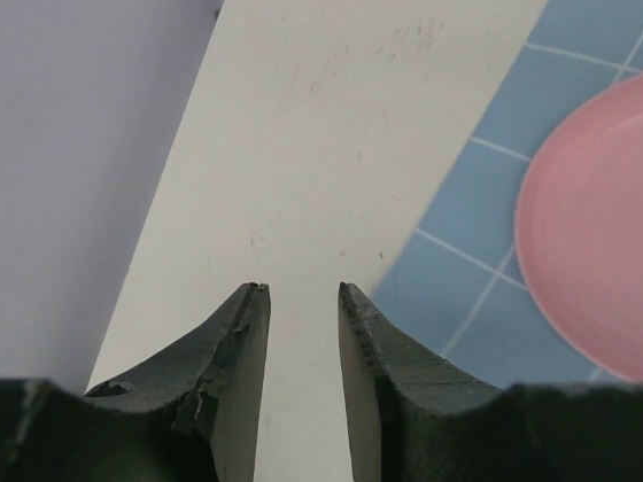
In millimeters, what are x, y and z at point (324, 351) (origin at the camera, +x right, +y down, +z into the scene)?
(2, 92, 417)

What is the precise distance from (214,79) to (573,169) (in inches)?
16.05

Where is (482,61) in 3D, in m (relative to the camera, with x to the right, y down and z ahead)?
(0.131, -0.147, 0.407)

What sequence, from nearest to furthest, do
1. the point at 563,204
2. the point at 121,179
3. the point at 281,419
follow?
the point at 563,204
the point at 281,419
the point at 121,179

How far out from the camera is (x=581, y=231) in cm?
33.4

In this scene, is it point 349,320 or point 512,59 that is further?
point 512,59

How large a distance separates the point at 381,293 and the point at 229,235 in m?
0.184

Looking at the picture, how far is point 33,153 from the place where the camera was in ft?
1.690

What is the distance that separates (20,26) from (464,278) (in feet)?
1.576

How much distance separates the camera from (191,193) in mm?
554

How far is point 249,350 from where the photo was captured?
0.343 feet

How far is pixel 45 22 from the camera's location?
49.4 cm

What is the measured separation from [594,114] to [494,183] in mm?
80

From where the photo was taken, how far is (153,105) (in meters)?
0.623

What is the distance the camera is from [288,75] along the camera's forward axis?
1.705 ft

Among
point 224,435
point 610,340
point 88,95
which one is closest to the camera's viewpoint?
point 224,435

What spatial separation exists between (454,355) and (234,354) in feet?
0.975

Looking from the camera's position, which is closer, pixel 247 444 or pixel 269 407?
pixel 247 444

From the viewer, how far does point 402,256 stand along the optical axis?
0.402m

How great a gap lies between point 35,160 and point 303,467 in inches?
16.23

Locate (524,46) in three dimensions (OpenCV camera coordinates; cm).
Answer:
(15.9, -15.3, 39.1)

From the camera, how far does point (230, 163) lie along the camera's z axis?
1.748ft

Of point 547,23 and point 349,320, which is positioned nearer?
point 349,320
